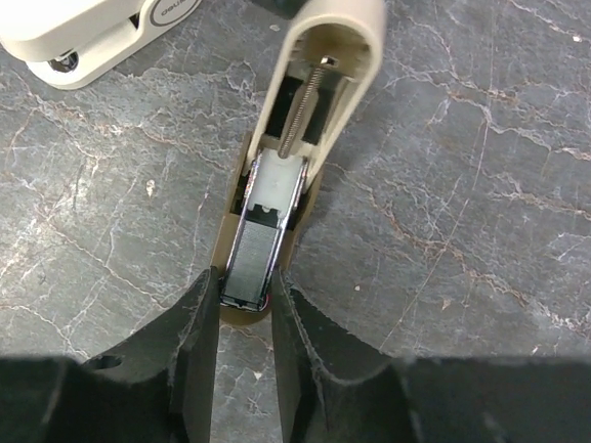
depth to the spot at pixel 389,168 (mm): 169
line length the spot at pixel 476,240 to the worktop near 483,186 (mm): 21
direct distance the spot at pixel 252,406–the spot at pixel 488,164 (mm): 127
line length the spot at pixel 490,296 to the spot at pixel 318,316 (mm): 101
